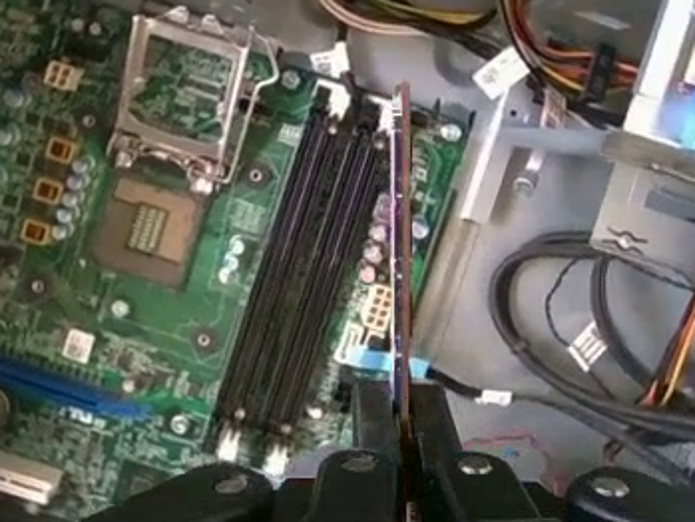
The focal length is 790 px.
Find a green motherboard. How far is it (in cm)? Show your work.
Location: (32, 236)
Edges: (46, 521), (196, 21)
Span in pixels = sqrt((196 - 46)**2 + (521 - 21)**2) = 522 px
True span ~ 22.9 cm
Depth = focal length * true span / span in pixels = 790 * 22.9 / 522 = 34.7 cm
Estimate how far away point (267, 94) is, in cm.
33.8
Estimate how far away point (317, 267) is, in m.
0.335
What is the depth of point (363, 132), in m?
0.326
